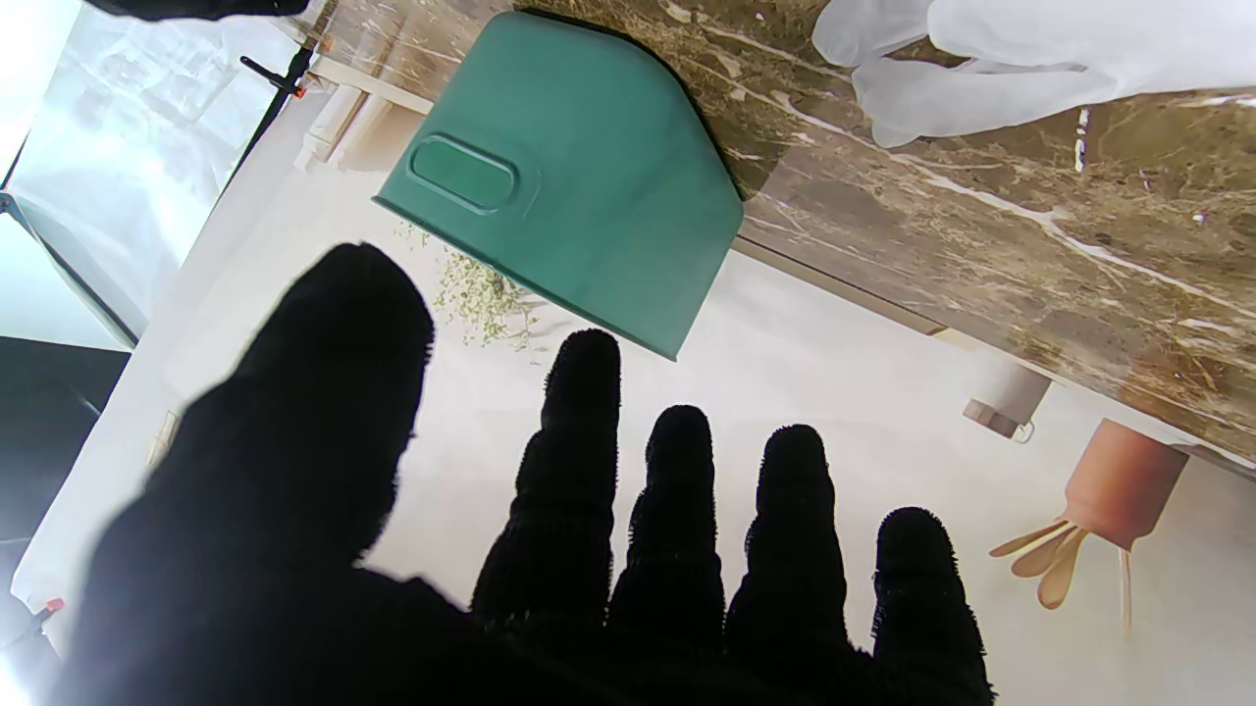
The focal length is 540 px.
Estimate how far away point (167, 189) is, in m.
1.576
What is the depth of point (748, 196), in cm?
43.1
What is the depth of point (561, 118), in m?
0.286
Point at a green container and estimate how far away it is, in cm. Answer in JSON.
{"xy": [560, 175], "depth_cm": 28.1}
